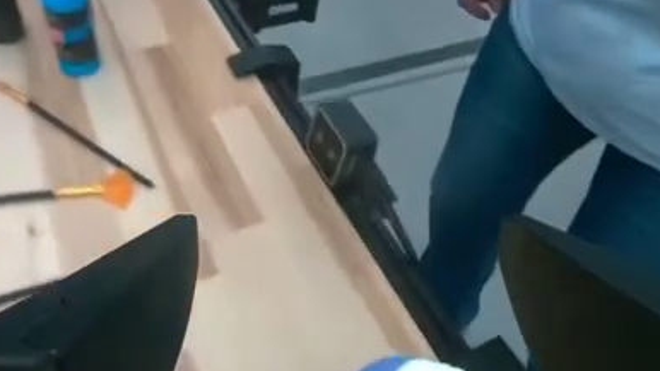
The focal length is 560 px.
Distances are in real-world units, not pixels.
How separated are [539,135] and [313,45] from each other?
4.024 ft

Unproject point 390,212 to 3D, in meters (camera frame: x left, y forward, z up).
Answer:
(-0.042, 0.389, -0.018)

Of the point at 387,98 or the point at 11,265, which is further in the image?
the point at 387,98

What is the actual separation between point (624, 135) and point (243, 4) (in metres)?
0.528

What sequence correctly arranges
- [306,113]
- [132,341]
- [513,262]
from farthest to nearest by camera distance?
1. [306,113]
2. [513,262]
3. [132,341]

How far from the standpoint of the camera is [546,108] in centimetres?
63.3

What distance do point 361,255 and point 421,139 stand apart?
1.264 metres

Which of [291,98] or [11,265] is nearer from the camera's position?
[11,265]

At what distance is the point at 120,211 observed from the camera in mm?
375

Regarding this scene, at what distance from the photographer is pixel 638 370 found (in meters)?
0.073

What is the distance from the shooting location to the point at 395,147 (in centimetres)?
157.4

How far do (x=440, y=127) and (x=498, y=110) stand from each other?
984 millimetres

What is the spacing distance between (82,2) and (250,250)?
23.4cm

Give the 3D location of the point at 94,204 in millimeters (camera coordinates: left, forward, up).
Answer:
(161, 375, -13)

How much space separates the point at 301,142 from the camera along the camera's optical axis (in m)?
0.438

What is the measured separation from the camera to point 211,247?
36.8cm

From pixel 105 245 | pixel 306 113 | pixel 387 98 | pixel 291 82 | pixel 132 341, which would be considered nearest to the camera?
pixel 132 341

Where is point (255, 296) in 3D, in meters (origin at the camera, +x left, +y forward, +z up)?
(0.047, 0.350, -0.069)

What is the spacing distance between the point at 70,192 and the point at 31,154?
0.050m

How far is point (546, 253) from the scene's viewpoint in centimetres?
9.3

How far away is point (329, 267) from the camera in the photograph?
37.1 centimetres

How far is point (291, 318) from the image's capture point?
1.132ft

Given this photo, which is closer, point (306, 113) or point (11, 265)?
point (11, 265)
